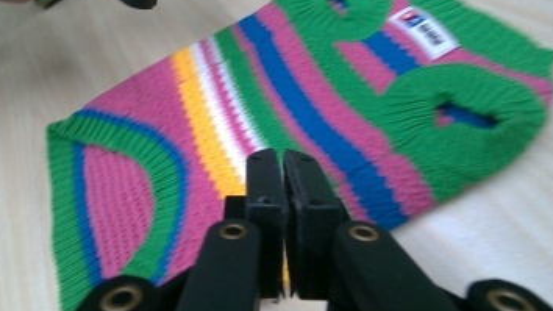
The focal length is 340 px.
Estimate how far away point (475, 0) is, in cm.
18.9
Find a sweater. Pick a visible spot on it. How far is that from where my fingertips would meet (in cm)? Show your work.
Where the fingertips would meet: at (271, 171), depth ~ 11.2 cm
Sweater: at (352, 96), depth ~ 17.8 cm
Forward = object depth - fingertip depth = 17.8 - 11.2 = 6.6 cm
Right of the fingertips ~ 4.7 cm
Down from the fingertips ~ -3.6 cm
Total distance = sqrt(forward**2 + right**2 + down**2) = sqrt(6.6**2 + 4.7**2 + (-3.6)**2) = 8.9 cm
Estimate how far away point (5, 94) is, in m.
0.28
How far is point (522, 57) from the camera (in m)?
0.16
